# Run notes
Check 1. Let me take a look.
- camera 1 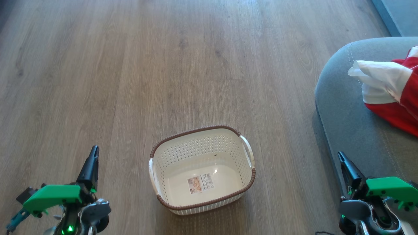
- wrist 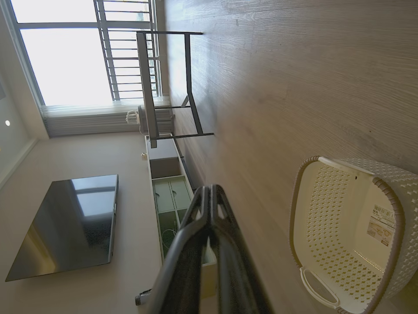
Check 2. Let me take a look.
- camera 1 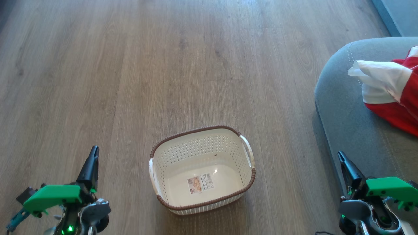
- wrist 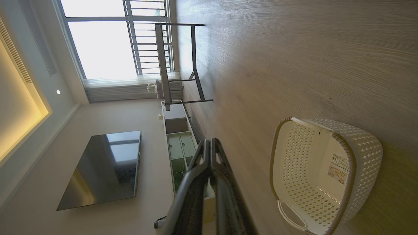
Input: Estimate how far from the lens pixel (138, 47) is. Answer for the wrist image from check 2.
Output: 357 centimetres.
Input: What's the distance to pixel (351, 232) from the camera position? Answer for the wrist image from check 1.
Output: 52 centimetres.
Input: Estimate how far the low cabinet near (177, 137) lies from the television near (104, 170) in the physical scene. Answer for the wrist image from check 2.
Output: 90 centimetres.
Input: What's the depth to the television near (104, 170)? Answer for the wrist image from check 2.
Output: 181 centimetres.
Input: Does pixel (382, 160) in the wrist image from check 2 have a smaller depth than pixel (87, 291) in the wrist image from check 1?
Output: Yes.
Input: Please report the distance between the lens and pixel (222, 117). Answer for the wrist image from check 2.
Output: 157 centimetres.
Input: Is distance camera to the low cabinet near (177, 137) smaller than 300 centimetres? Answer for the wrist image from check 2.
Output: Yes.
